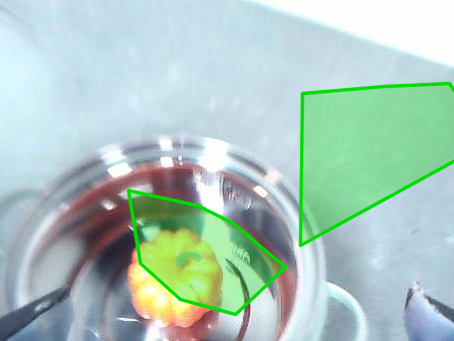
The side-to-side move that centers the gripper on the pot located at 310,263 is 0.05 meters to the right.
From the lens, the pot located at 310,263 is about 0.35 meters away.
